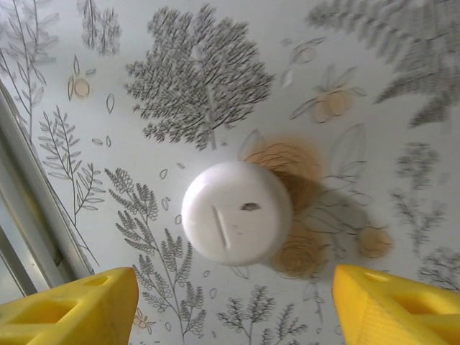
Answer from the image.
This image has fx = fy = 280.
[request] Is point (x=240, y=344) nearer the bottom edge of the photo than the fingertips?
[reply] Yes.
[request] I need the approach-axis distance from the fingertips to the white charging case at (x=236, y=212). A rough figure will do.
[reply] Roughly 3 centimeters.
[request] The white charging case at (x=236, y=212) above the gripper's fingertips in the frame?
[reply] Yes.
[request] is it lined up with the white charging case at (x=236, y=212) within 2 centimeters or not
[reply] Yes.
